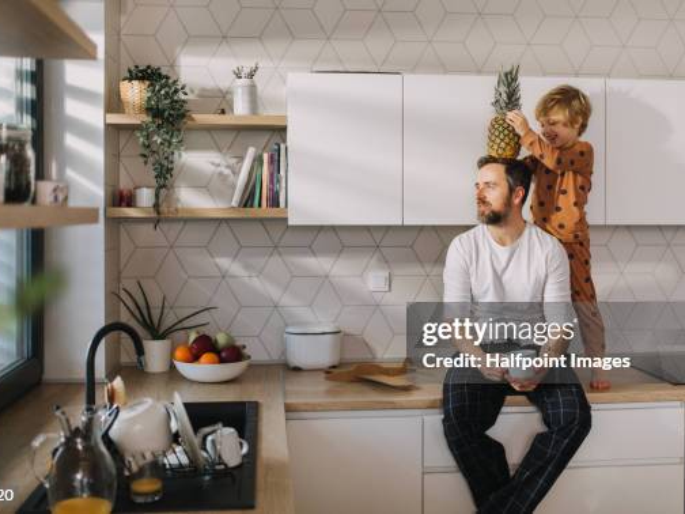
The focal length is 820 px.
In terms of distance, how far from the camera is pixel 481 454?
2745 mm

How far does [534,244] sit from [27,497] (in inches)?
73.5

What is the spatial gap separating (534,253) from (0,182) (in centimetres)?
206

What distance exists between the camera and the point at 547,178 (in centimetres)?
306

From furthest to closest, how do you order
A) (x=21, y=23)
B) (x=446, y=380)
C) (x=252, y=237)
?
(x=252, y=237) > (x=446, y=380) > (x=21, y=23)

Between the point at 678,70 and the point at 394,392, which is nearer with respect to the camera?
the point at 394,392

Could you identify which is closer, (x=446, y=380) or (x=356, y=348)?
(x=446, y=380)

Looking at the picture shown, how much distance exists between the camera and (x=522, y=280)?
2862 mm

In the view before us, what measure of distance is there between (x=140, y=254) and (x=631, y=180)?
196 centimetres

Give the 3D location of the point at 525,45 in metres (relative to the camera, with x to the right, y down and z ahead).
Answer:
(0.77, -0.89, 3.44)

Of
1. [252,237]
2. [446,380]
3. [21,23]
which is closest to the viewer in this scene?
[21,23]

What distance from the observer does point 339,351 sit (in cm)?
329

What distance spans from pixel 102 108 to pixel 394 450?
64.6 inches

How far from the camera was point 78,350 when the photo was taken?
3.04m

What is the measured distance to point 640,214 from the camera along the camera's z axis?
3146 millimetres

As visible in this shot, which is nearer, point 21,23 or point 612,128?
point 21,23

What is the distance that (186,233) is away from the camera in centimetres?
335

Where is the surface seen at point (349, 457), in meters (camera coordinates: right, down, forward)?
(0.03, 0.69, 2.80)

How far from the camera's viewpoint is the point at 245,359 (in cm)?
300

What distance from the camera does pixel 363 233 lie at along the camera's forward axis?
11.2ft

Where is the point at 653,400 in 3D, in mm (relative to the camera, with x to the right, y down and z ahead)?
(1096, 506, 2900)

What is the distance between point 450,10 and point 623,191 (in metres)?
1.03

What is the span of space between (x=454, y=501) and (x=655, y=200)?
1.37 meters
